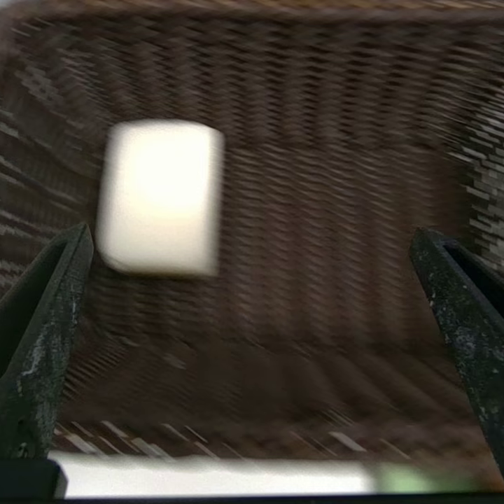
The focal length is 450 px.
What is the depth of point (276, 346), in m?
0.264
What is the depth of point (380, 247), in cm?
27.8
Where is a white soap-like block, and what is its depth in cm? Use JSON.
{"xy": [162, 179], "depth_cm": 26.2}
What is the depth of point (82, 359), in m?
0.237
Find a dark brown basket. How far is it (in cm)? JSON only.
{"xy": [445, 114], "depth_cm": 26.8}
